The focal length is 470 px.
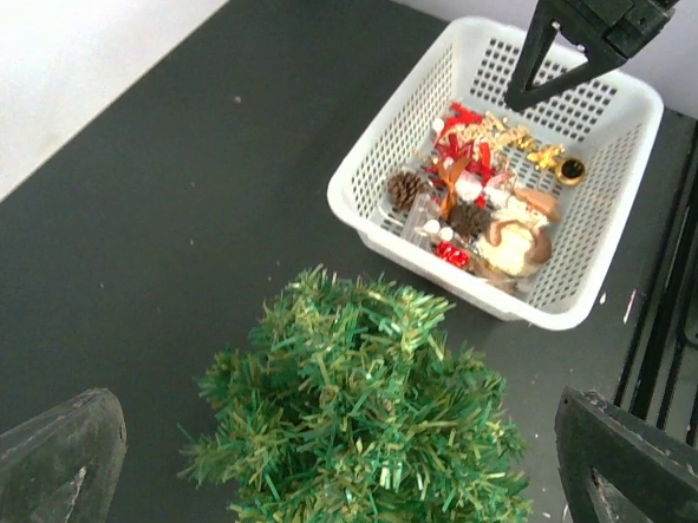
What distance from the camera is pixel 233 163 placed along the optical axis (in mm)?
584

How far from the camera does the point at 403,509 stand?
0.236 metres

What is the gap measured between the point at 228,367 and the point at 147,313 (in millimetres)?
244

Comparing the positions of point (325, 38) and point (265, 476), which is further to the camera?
point (325, 38)

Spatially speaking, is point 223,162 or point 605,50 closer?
point 605,50

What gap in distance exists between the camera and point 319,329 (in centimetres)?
21.2

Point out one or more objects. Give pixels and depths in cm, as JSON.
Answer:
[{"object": "tree", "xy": [361, 418], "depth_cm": 17.3}]

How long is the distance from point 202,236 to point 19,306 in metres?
0.206

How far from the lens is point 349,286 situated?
267 millimetres

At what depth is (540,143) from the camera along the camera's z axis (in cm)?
61.9

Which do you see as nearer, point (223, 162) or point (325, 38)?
point (223, 162)

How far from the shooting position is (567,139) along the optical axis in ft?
1.996

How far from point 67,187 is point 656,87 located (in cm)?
85.4

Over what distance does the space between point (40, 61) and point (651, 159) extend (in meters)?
0.768

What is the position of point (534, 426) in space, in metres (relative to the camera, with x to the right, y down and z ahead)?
(0.183, 0.164, 0.461)

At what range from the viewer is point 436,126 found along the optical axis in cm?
61.0

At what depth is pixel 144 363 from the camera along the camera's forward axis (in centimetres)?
46.9

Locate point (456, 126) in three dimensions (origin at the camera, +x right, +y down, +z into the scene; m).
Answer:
(0.142, -0.178, 0.611)
